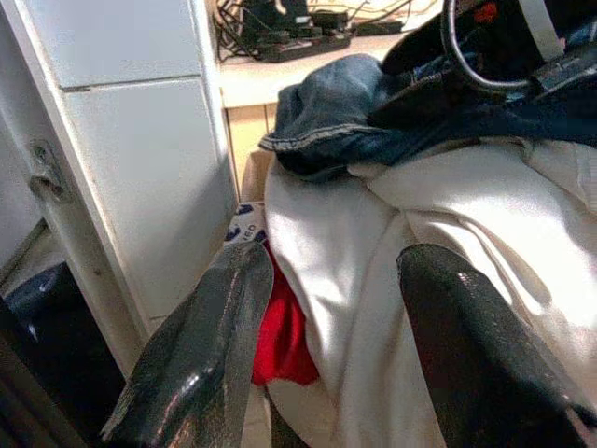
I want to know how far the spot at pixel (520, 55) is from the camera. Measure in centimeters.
21.0 cm
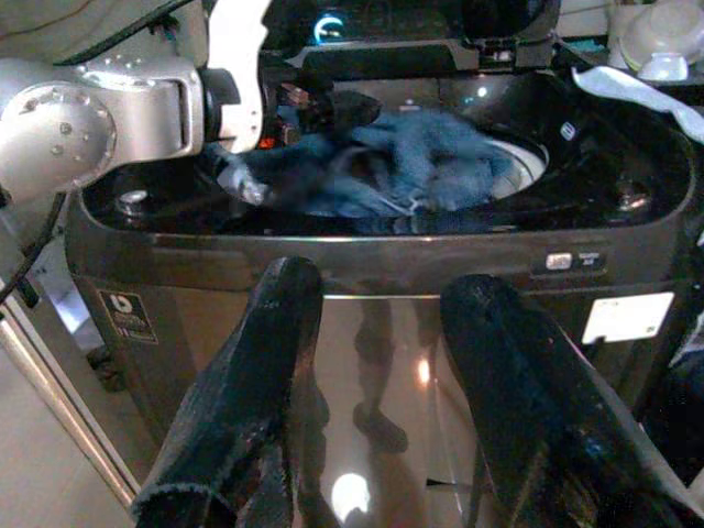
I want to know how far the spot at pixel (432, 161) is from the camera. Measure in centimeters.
46.5 cm
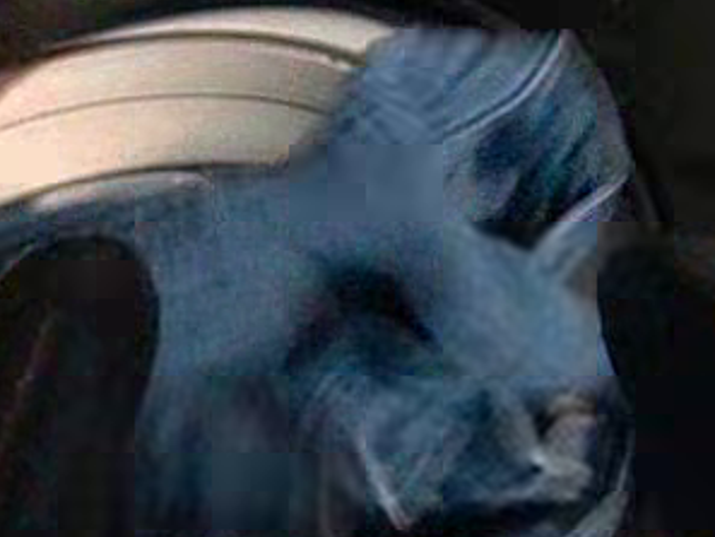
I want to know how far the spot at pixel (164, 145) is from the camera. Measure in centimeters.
51.8 cm
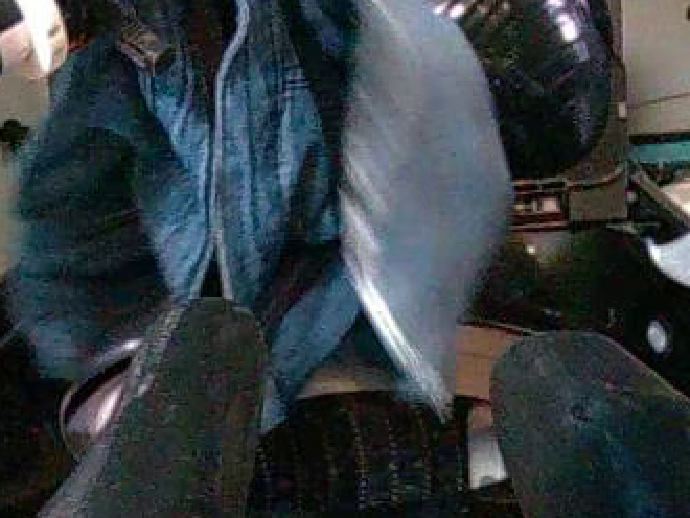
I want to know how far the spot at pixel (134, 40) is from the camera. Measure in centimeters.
33.5 cm
